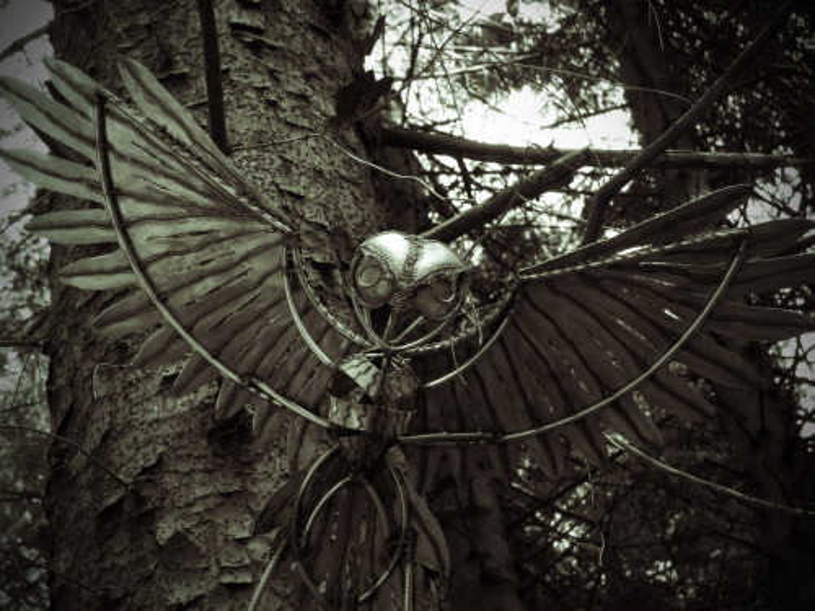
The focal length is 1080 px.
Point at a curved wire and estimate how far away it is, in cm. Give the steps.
Position in the image: (600, 403)
Edge pixels: (401, 442), (744, 259)
Apparent size = √((744 - 401)² + (442 - 259)²) = 389 px
Actual size ≈ 43.3 cm
Depth = focal length × actual size / apparent size = 1080 × 43.3 / 389 = 120.2 cm
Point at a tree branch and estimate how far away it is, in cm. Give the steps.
Position in the image: (511, 197)
Edge pixels: (427, 238), (589, 153)
Apparent size = √((589 - 427)² + (238 - 153)²) = 183 px
Actual size ≈ 28.8 cm
Depth = focal length × actual size / apparent size = 1080 × 28.8 / 183 = 170.0 cm
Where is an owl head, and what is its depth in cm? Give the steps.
Position in the image: (406, 289)
Edge pixels: (351, 295), (466, 281)
Apparent size = √((466 - 351)² + (295 - 281)²) = 116 px
Actual size ≈ 12.2 cm
Depth = focal length × actual size / apparent size = 1080 × 12.2 / 116 = 113.6 cm
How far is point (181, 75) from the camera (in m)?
1.68
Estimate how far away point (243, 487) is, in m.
1.34
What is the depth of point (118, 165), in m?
1.16
